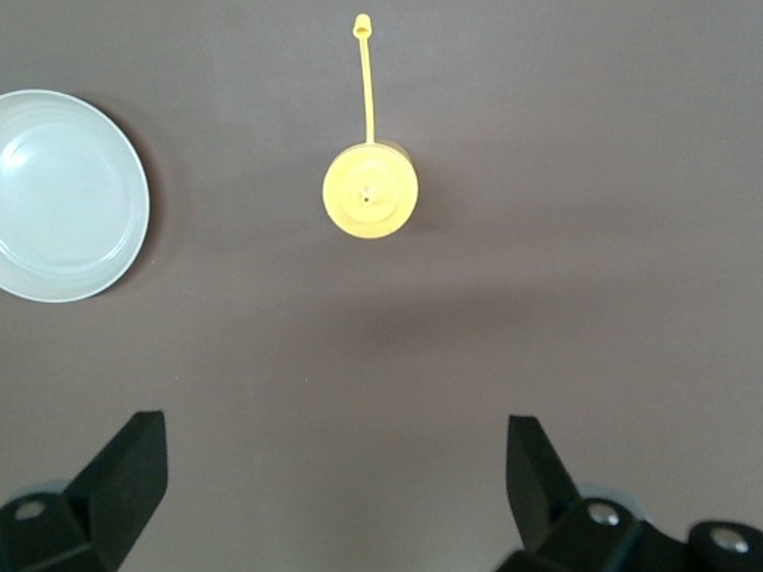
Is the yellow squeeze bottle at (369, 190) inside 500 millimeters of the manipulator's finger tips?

yes

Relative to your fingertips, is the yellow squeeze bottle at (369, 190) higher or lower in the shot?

higher

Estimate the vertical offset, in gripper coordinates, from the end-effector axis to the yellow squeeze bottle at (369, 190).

up: 52 millimeters

